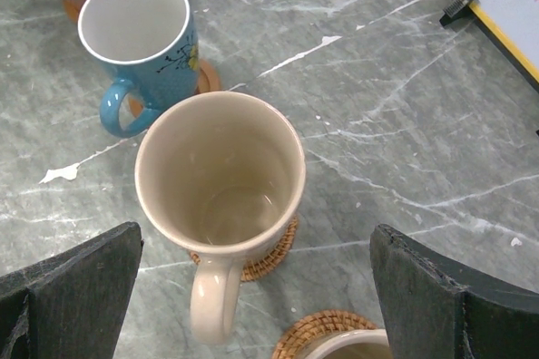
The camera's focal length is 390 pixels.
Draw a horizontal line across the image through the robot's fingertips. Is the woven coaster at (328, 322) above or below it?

Below

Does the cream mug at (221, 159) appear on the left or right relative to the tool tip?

Left

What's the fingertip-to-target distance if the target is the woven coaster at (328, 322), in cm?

20.0 cm

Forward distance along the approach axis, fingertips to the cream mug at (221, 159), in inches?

4.5 in

